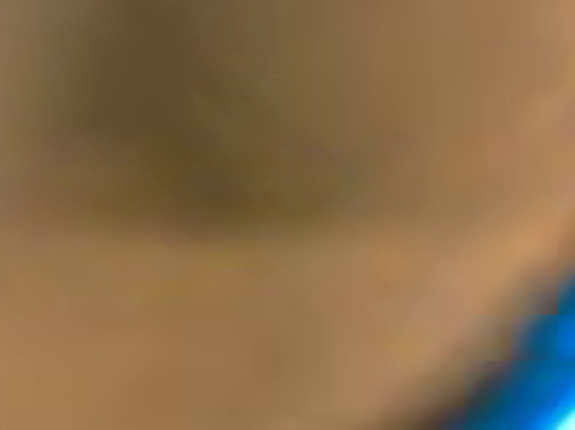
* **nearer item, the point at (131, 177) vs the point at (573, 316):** point at (573, 316)
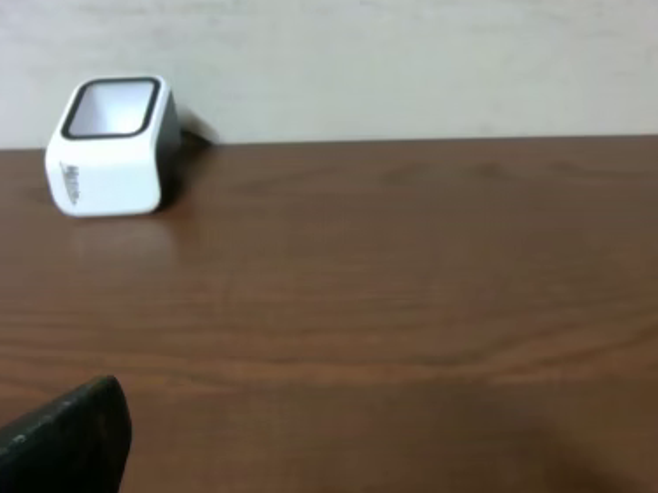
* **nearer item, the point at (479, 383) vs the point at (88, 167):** point at (479, 383)
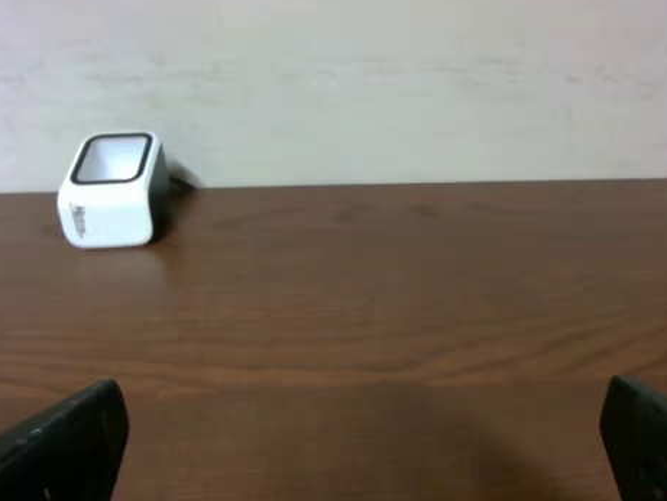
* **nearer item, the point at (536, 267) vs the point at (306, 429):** point at (306, 429)
